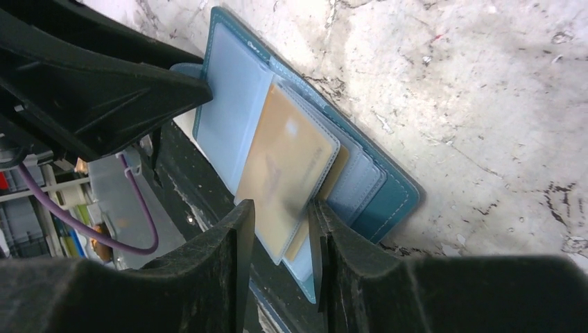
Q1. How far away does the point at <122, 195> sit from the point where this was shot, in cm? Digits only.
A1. 51.5

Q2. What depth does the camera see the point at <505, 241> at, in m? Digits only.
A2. 0.101

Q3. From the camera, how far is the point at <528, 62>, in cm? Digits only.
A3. 8.5

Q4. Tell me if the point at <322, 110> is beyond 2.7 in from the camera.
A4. yes

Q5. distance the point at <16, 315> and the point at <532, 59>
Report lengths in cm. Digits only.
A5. 11.9

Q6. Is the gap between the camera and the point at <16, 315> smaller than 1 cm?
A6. no

